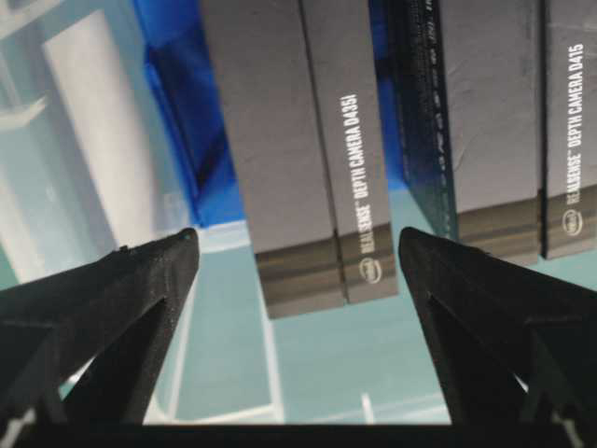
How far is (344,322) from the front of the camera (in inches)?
9.46

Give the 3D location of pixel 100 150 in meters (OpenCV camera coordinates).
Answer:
(-0.059, -0.022, 0.186)

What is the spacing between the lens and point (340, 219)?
21.8 centimetres

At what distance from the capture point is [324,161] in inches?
8.21

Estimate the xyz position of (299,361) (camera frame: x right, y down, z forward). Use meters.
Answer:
(0.004, 0.054, 0.226)

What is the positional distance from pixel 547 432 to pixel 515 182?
5.84 inches

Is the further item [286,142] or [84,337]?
[286,142]

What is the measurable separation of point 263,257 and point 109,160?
0.066 m

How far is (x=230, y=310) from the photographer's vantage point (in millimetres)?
259

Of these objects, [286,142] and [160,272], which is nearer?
[160,272]

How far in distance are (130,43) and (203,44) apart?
1.35 inches

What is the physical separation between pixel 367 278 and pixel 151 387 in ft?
0.362

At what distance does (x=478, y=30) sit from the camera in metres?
0.195

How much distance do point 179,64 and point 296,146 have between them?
87mm

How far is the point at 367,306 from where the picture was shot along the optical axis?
24.5 centimetres

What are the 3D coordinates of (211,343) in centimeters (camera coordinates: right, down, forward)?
(-3.1, 5.0, 24.1)

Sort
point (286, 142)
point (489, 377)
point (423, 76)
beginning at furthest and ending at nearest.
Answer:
point (423, 76)
point (286, 142)
point (489, 377)

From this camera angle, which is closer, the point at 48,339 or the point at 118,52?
the point at 48,339

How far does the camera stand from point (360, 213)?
218mm

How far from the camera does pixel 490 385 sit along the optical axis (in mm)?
126

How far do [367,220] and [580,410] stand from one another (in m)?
0.139

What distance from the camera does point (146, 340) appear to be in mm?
138

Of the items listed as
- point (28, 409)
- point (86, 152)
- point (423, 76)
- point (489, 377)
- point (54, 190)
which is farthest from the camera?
point (423, 76)
